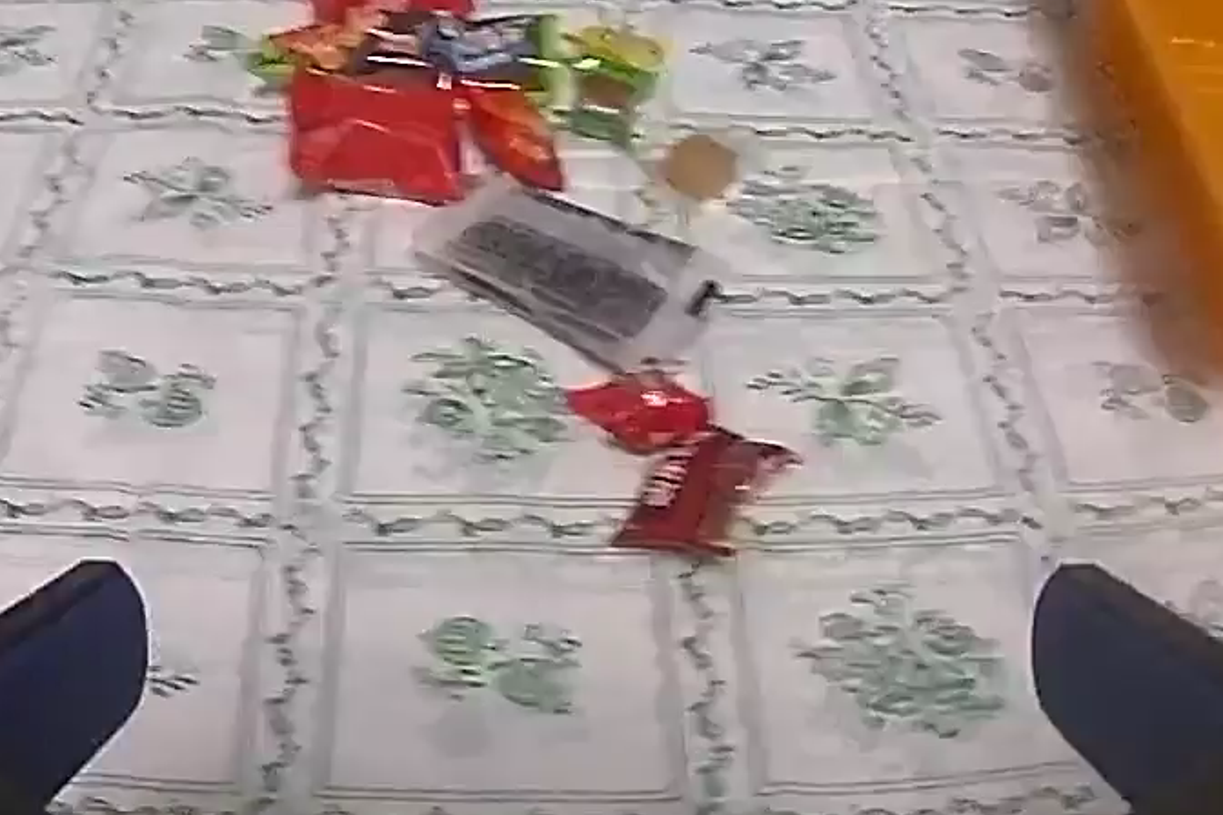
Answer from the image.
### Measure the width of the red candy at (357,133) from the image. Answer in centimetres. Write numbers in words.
four centimetres

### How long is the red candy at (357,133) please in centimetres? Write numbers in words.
six centimetres

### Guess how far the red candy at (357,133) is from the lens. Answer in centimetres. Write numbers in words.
forty-three centimetres

